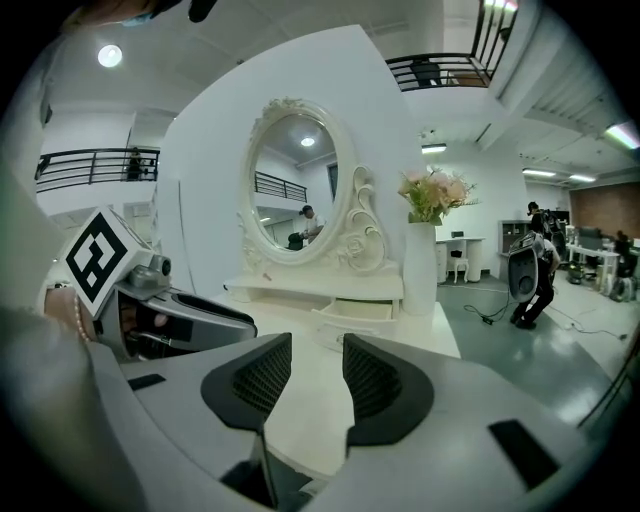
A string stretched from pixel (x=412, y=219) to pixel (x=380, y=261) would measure 5.6 inches.
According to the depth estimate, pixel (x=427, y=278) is 12.9 inches from the camera.
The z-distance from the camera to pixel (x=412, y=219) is 13.4 inches.
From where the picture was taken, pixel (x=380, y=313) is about 13.3 inches away.
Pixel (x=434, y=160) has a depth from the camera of 78.1 inches.
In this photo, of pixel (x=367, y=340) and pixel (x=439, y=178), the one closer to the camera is pixel (x=367, y=340).
